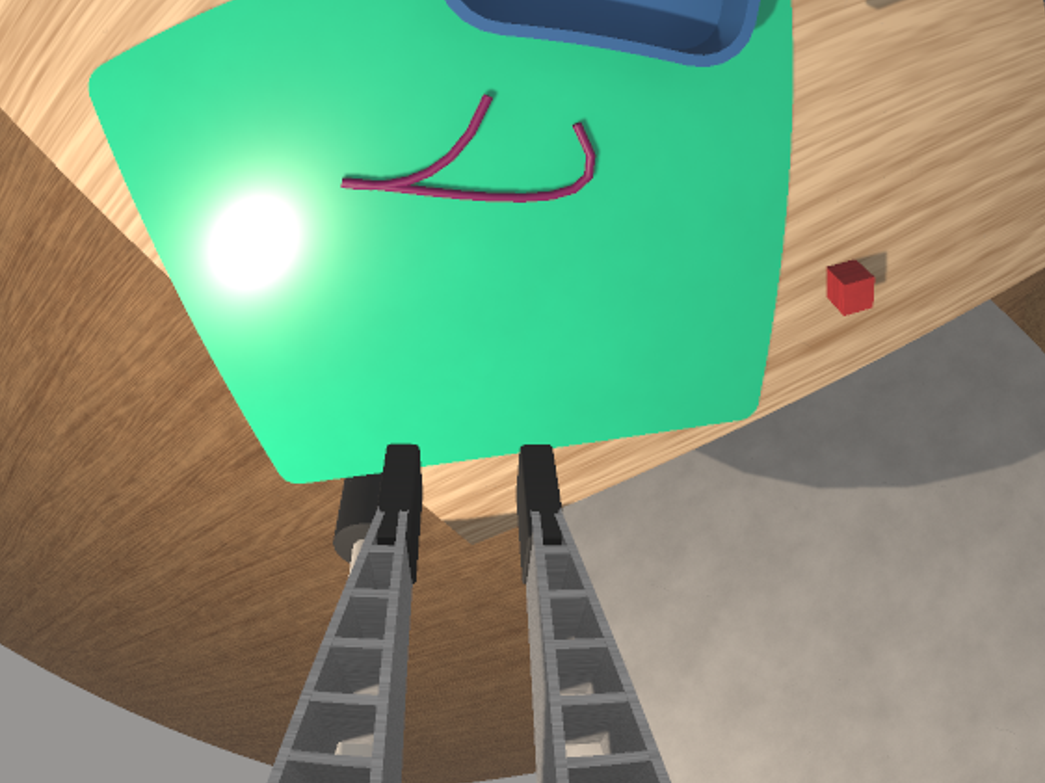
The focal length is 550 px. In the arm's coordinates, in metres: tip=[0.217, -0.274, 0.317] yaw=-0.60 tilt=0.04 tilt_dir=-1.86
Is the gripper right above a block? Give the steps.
Block: at (850, 287)
Where the gripper would land: (467, 177)
Error right in the image ≈ 0.303 m
Error up in the image ≈ -0.048 m
Image right, in the arm's axes = (cos(yaw), sin(yaw)) = (cos(-0.60), sin(-0.60)) = (0.825, -0.565)
Image up, in the arm's axes = (-sin(yaw), cos(yaw)) = (0.565, 0.825)
Move = error right × image right + error up × image up = 0.303 × (0.825, -0.565) + (-0.048) × (0.565, 0.825) = (0.223, -0.211) m
Goal = tip + move = (0.217, -0.274) + (0.223, -0.211) = (0.440, -0.485) m
Distance to move = √(0.223² + (-0.211)²) = 0.307 m
Lined up (within 0.02 m)? 0.307 ≥ 0.02, so no
